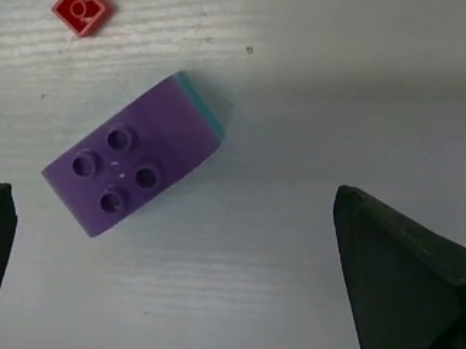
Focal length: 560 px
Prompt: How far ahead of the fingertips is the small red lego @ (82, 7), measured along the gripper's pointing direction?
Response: 4 inches

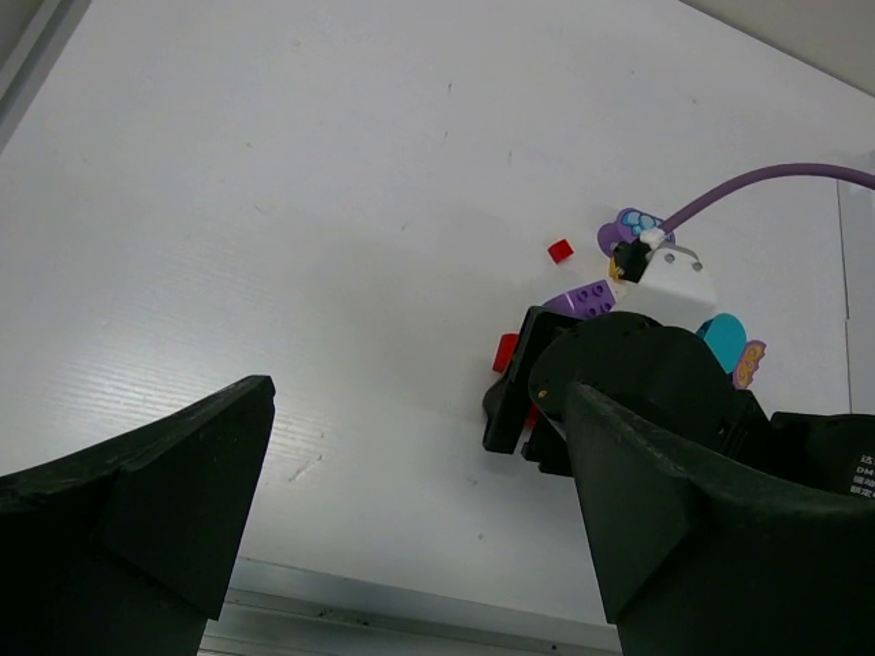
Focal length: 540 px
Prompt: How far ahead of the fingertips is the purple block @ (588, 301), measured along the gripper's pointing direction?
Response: 9 inches

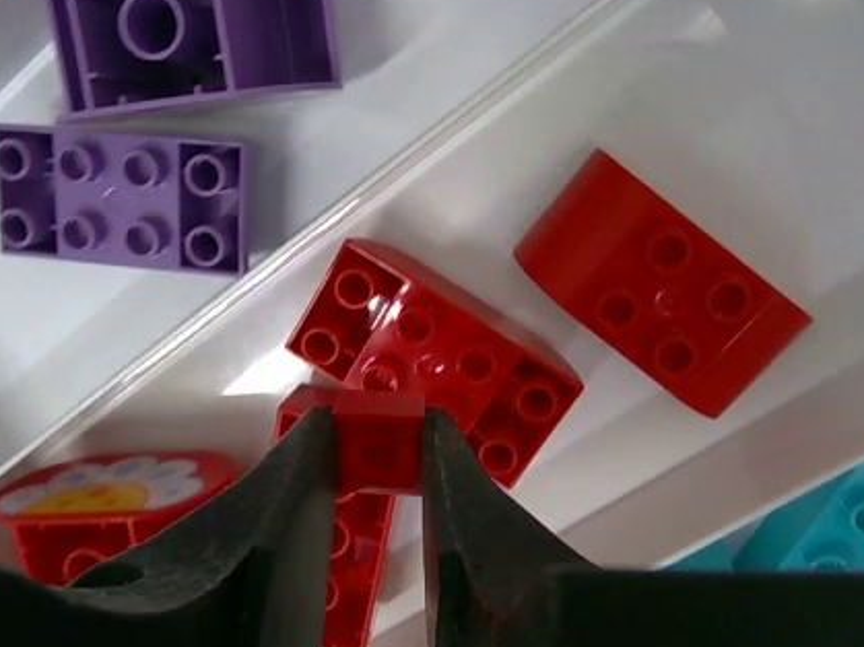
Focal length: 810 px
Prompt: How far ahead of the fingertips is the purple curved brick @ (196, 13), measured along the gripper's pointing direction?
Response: 3 inches

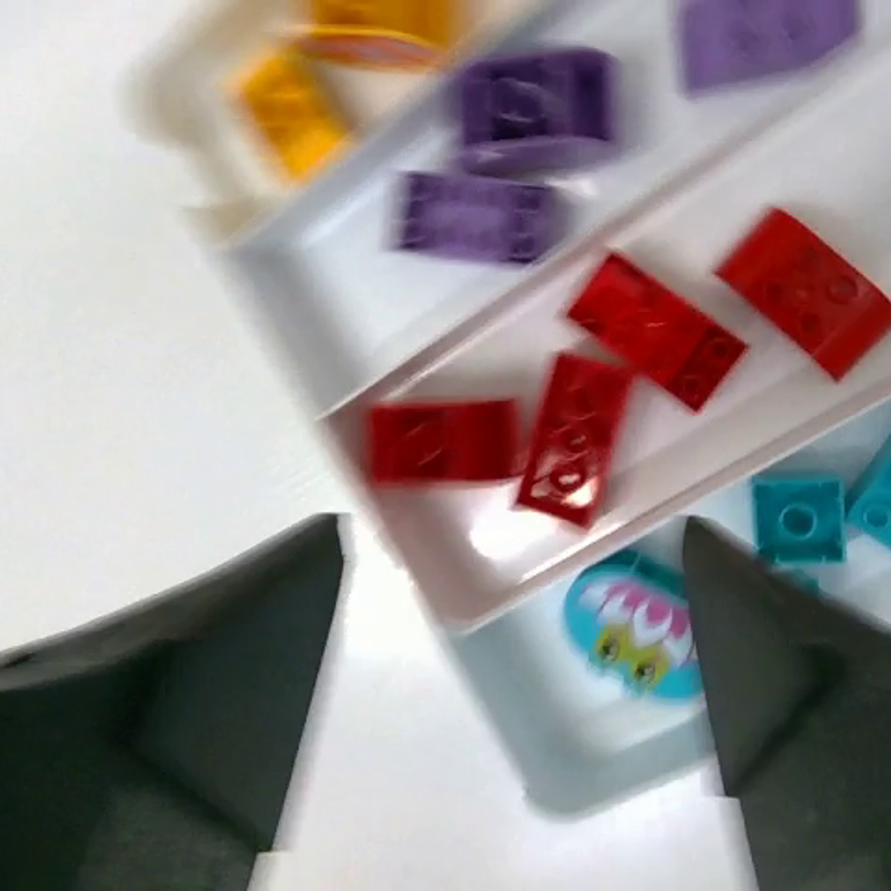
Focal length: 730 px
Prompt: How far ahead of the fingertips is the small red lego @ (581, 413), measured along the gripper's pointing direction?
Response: 4 inches

